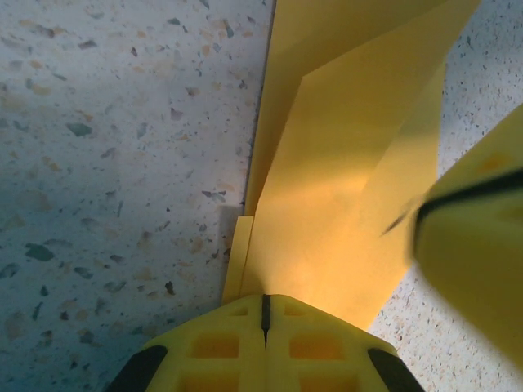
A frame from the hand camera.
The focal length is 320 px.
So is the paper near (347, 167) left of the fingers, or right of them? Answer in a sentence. To line up with the paper near (347, 167), the gripper must shift right.
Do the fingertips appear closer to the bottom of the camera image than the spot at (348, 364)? No.
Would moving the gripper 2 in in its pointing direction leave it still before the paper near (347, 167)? No
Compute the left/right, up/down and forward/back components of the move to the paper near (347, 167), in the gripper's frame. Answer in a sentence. In gripper coordinates, the offset from the fingertips to the paper near (347, 167) is 1.1 in right, 1.3 in up and 1.3 in forward.
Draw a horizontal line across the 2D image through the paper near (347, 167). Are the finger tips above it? No.
